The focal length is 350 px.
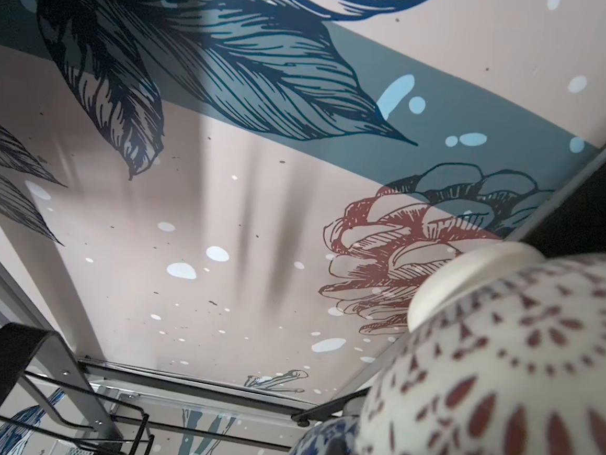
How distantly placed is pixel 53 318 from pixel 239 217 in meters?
0.397

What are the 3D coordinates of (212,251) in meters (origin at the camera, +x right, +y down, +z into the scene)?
(-0.086, 0.024, 0.369)

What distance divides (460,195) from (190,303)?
13.78 inches

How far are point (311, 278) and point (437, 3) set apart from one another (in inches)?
9.98

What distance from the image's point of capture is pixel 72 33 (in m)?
0.236

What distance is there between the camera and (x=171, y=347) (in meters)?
0.579

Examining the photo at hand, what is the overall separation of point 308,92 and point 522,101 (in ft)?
0.409

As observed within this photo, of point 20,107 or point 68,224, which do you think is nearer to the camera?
point 20,107

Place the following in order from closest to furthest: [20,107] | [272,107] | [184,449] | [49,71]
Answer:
[272,107] < [49,71] < [20,107] < [184,449]

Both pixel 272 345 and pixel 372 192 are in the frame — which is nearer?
pixel 372 192

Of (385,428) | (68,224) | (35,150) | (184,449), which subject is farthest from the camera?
(184,449)

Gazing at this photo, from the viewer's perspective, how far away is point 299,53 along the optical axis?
20.7 cm

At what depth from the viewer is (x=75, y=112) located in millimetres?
279

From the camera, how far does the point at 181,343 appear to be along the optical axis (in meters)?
0.559

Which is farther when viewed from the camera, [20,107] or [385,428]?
[20,107]

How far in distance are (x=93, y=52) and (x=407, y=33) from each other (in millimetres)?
186

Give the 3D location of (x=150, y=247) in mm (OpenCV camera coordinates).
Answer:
(-150, 21, 386)

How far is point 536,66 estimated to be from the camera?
0.173 metres

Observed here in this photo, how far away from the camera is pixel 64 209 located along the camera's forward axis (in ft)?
1.204

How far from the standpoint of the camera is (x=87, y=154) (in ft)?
1.009

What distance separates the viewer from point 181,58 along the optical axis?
22.9cm

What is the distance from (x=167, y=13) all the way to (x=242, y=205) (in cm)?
13.6

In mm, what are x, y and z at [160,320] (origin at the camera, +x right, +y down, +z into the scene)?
(-188, 120, 509)
